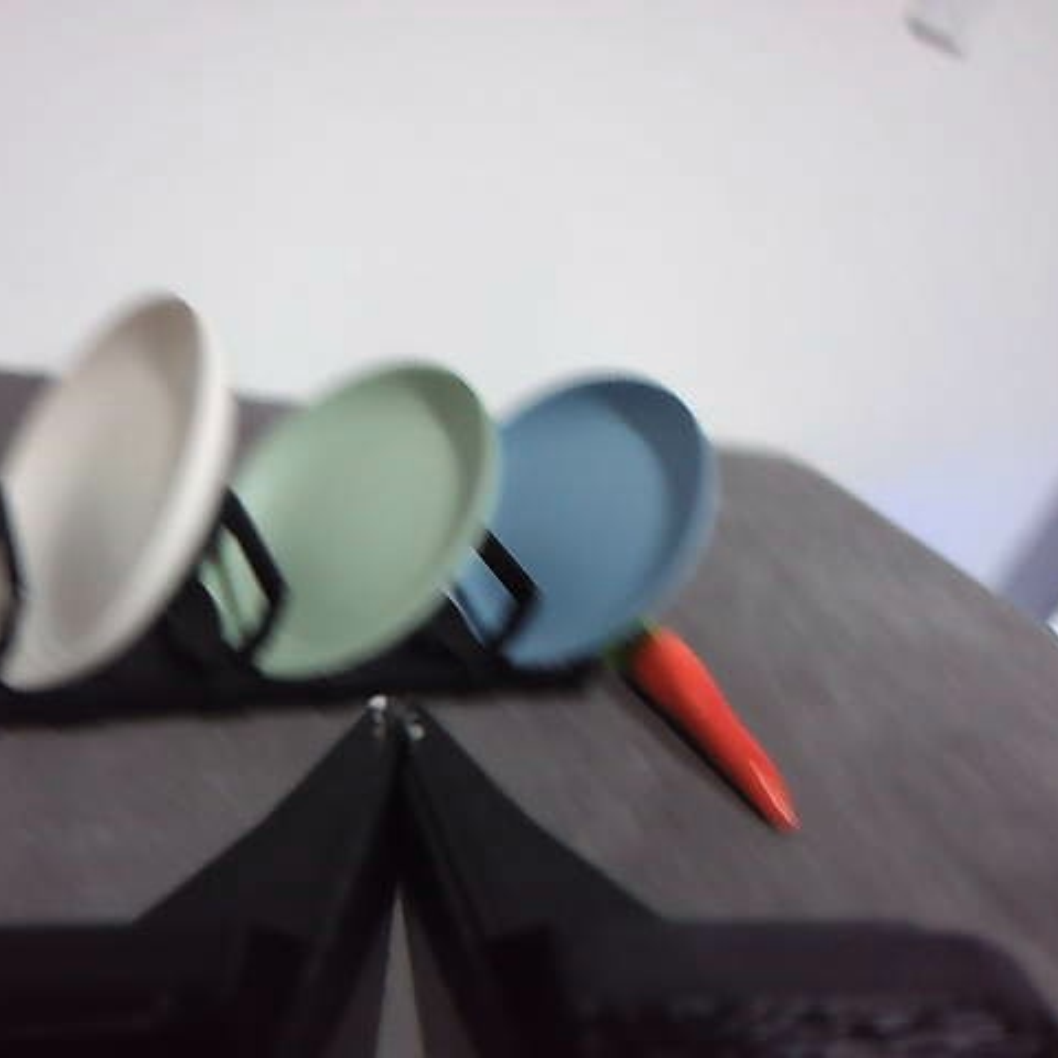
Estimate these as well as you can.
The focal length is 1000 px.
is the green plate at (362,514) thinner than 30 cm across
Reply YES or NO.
YES.
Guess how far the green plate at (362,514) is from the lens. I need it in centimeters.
Around 56.9 cm.
